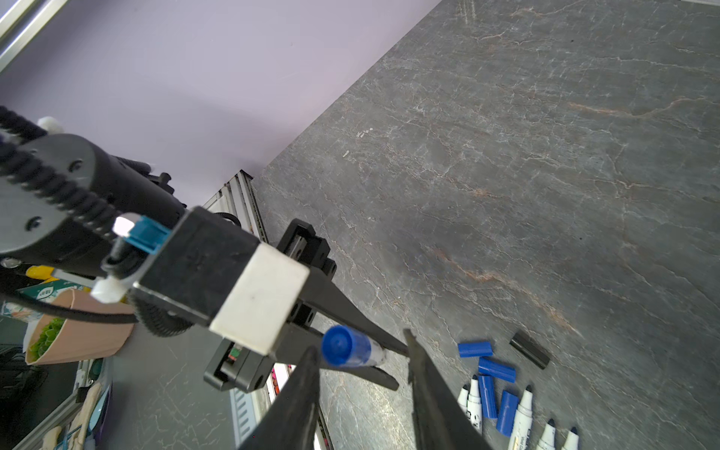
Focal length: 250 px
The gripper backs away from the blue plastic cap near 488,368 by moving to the left.
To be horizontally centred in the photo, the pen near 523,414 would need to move left.
